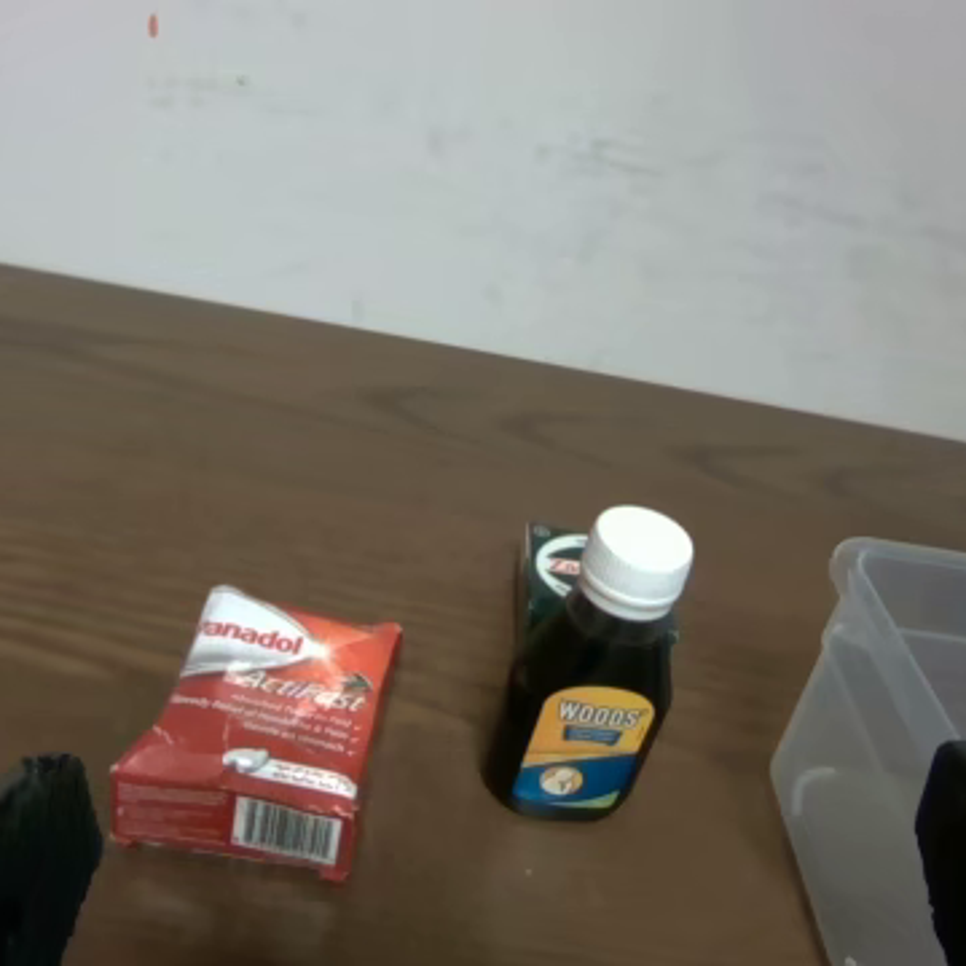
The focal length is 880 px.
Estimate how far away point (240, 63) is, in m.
0.509
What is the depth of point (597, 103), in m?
0.518
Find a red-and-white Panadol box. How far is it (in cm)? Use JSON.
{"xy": [240, 776], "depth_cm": 24.6}
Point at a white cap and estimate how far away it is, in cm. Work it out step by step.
Location: (637, 554)
Opposite edges: (618, 616), (653, 512)
Size in pixels = sqrt((653 - 618)**2 + (616 - 512)**2) = 110 px
Real size ~ 3.2 cm
Distance from the camera = focal length * real size / size in pixels = 880 * 3.2 / 110 = 25.6 cm
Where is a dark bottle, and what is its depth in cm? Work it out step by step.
Location: (591, 672)
Opposite edges: (530, 635), (668, 699)
Size in pixels = sqrt((668 - 530)**2 + (699 - 635)**2) = 152 px
Real size ~ 4.7 cm
Distance from the camera = focal length * real size / size in pixels = 880 * 4.7 / 152 = 27.2 cm
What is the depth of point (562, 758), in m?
0.278
